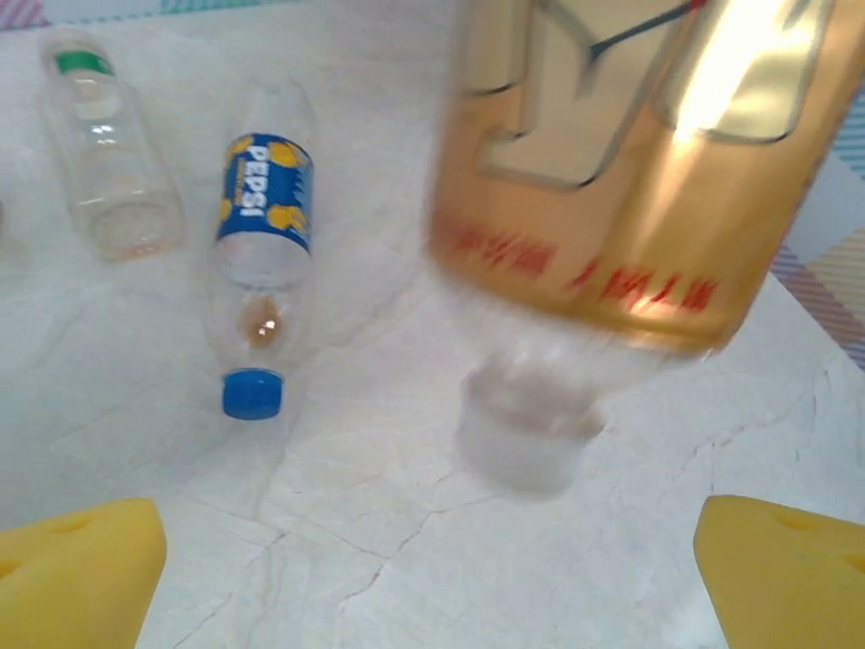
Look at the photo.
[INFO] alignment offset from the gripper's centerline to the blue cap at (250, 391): 8.8 cm left and 7.4 cm down.
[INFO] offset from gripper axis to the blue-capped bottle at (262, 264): 9.0 cm left and 2.6 cm down.
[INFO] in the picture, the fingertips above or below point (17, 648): Above.
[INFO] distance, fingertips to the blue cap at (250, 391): 19.5 cm.
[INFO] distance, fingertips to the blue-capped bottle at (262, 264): 23.2 cm.
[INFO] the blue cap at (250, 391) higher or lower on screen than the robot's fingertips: Higher.
